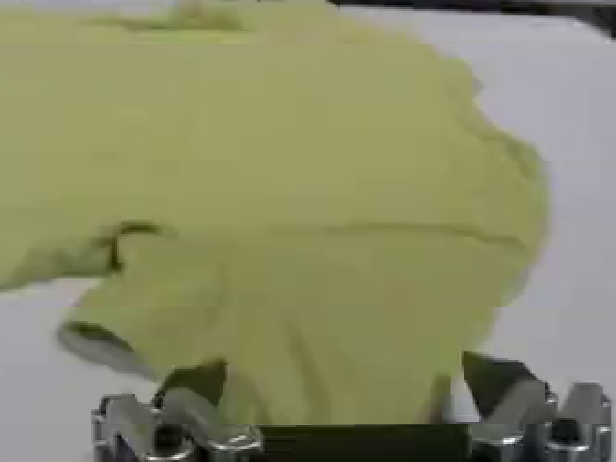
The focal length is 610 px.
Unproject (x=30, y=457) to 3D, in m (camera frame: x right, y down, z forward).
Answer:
(-0.088, 0.072, 0.193)

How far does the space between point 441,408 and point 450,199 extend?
0.471 ft

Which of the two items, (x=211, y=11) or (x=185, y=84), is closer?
(x=185, y=84)

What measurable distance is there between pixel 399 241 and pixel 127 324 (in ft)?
0.43

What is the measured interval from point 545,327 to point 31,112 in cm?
32.8

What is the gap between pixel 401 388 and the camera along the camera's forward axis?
0.727 feet

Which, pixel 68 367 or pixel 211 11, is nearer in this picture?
pixel 68 367

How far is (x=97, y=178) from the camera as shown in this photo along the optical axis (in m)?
0.33

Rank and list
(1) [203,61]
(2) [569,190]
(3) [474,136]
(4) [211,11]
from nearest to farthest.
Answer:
(2) [569,190] → (3) [474,136] → (1) [203,61] → (4) [211,11]

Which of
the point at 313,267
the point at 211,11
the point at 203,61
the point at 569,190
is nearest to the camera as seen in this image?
the point at 313,267

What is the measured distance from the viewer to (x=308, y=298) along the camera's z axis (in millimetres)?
255

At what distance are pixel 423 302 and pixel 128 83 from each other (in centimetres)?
28.4

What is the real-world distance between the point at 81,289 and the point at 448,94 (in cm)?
31.1

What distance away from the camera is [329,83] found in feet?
1.50

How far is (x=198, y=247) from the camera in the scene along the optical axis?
279 millimetres

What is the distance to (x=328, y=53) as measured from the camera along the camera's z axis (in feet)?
1.66

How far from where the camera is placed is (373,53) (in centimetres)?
51.0

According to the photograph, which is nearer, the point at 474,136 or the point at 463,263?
the point at 463,263

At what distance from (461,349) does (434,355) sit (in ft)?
0.04

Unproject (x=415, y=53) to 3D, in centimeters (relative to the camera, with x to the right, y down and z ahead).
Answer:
(9.3, -15.2, 51.9)

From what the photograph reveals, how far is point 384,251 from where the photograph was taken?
28.7cm

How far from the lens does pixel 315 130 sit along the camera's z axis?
390 mm

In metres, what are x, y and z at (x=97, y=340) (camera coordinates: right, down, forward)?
(-0.081, 0.042, 0.235)
